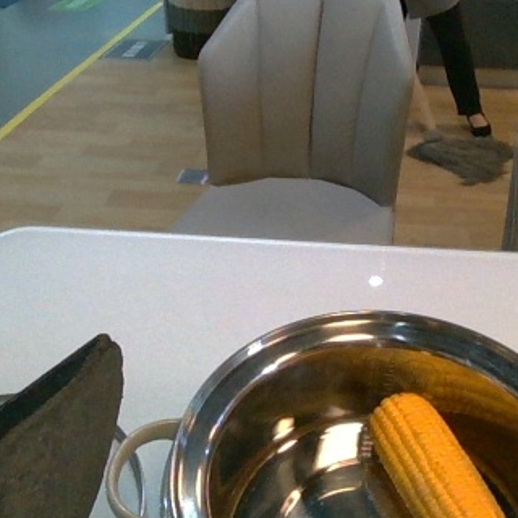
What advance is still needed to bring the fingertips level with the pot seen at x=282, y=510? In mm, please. 202 mm
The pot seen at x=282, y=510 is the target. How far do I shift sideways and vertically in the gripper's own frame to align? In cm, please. left: 3.8 cm, down: 31.1 cm
